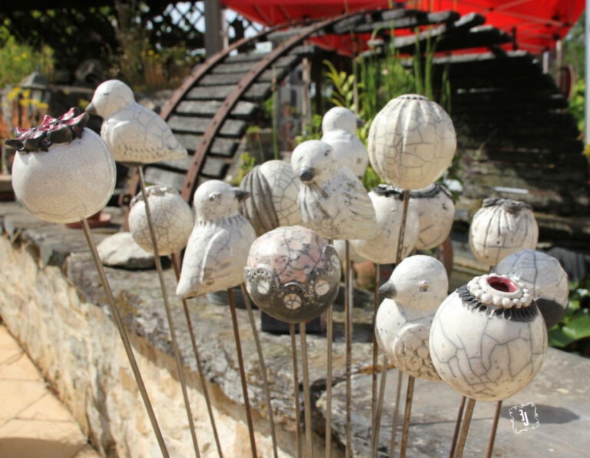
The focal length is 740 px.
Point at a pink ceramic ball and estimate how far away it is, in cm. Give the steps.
Pixel: (293, 273)
Edge pixels: (259, 237), (325, 310)
Span in the image = sqrt((325 - 259)^2 + (310 - 237)^2) = 98 px
True span ≈ 7.8 cm
Distance from the camera = focal length * true span / span in the image = 740 * 7.8 / 98 = 58.9 cm
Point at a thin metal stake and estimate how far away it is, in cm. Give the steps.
Pixel: (386, 360)
Edge pixels: (374, 454), (406, 189)
Span in the image = sqrt((406 - 374)^2 + (454 - 189)^2) = 267 px
True span ≈ 24.3 cm
Distance from the camera = focal length * true span / span in the image = 740 * 24.3 / 267 = 67.3 cm
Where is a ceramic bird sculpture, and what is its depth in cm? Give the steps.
Pixel: (410, 314)
Edge pixels: (404, 371), (418, 254)
Span in the image = sqrt((418 - 404)^2 + (371 - 254)^2) = 118 px
True span ≈ 9.6 cm
Distance from the camera = focal length * true span / span in the image = 740 * 9.6 / 118 = 60.2 cm
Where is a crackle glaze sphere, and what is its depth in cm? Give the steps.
Pixel: (488, 339)
Edge pixels: (474, 399), (503, 276)
Span in the image = sqrt((503 - 474)^2 + (399 - 276)^2) = 126 px
True span ≈ 8.8 cm
Distance from the camera = focal length * true span / span in the image = 740 * 8.8 / 126 = 51.7 cm
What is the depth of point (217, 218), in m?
0.692
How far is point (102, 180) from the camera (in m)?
0.625
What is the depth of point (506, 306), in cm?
51.1
